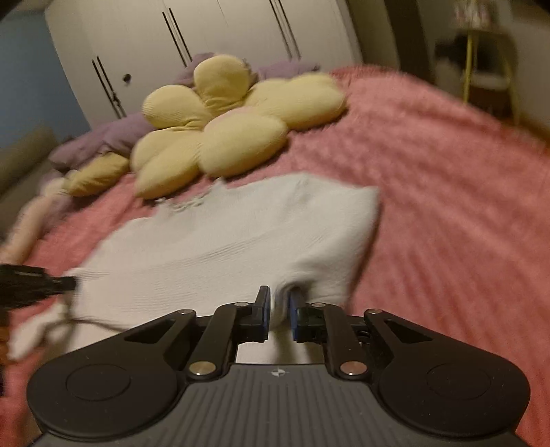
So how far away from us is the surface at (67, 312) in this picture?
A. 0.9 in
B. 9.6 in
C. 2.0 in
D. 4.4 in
B
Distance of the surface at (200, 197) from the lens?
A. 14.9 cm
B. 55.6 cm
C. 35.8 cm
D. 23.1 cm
C
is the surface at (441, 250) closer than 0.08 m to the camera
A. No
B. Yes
A
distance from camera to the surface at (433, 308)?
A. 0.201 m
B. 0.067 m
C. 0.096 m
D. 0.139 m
D
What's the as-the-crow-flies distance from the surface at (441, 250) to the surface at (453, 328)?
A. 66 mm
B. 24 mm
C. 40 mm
A
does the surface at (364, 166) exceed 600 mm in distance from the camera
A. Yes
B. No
B
